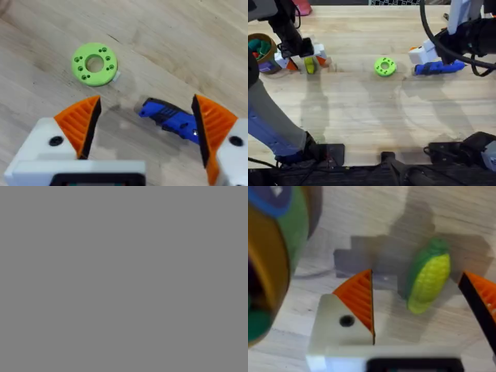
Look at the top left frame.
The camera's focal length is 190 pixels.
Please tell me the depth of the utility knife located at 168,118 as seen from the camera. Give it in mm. 363mm
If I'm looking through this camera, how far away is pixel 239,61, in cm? 42.3cm
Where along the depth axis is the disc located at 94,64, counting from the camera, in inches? 15.8in
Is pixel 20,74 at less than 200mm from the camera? no
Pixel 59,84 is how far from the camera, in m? 0.395m
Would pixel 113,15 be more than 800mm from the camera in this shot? no
